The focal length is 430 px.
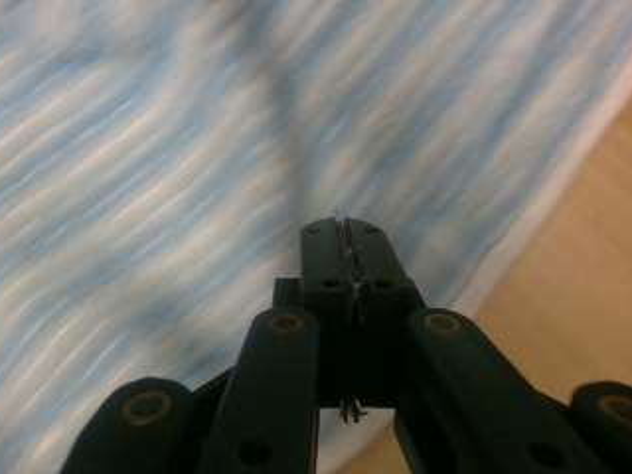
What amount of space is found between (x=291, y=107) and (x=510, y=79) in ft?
0.217

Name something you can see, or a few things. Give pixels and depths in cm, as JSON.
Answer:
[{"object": "towel", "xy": [76, 198], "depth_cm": 12.3}]

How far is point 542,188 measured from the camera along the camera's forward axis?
0.132m

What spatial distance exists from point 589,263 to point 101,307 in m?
0.148

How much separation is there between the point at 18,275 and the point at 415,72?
0.132 metres

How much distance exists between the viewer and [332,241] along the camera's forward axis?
0.097m

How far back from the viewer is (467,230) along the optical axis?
5.15 inches

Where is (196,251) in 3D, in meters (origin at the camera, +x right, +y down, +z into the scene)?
(-0.036, 0.004, 0.126)

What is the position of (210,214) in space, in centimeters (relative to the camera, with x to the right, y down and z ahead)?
(-3.1, -0.7, 12.6)

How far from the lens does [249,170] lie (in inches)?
4.94

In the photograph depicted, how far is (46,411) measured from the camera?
0.123 metres

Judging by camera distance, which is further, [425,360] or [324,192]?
[324,192]

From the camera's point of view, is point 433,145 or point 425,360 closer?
point 425,360

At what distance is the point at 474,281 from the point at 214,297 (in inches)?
3.10

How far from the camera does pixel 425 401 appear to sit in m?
0.070

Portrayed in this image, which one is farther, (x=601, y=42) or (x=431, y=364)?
(x=601, y=42)

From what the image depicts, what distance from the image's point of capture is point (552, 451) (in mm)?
50

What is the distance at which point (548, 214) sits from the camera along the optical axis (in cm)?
13.3
